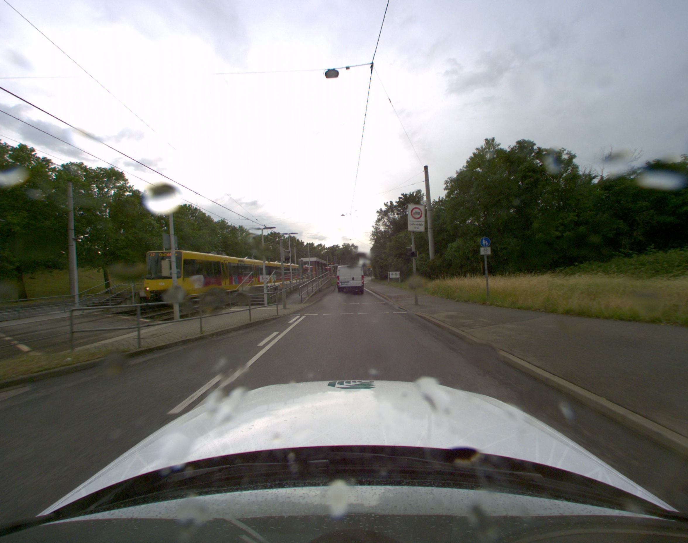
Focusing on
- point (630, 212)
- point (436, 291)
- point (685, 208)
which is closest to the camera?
point (436, 291)

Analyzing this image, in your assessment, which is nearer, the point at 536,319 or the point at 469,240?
the point at 536,319

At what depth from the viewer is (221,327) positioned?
7.86 meters

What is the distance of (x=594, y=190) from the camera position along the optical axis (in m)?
19.6

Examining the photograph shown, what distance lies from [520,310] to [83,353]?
37.2 feet

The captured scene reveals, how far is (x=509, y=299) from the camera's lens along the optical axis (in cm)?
1098

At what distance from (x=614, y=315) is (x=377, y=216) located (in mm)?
36493

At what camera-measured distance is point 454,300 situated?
13.1 meters

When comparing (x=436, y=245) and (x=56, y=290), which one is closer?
(x=436, y=245)

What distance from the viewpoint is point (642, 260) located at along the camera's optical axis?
14921 millimetres

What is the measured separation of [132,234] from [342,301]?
37.5 metres

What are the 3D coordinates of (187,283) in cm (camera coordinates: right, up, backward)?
(-994, -78, -1817)

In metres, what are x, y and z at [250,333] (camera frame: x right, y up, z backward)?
(-2.42, -1.58, -7.38)

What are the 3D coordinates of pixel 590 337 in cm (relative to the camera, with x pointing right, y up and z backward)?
(475, -125, -541)

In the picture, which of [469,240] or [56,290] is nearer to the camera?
[469,240]

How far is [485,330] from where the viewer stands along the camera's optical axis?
6.39m

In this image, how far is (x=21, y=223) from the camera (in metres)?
26.6

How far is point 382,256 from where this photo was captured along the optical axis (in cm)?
3766

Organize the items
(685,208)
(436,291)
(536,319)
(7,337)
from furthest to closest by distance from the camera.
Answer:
(685,208)
(436,291)
(7,337)
(536,319)

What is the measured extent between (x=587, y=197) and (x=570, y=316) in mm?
18870

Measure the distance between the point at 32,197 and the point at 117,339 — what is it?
3206 centimetres

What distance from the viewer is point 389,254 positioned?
3534cm

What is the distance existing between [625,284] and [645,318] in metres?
3.78
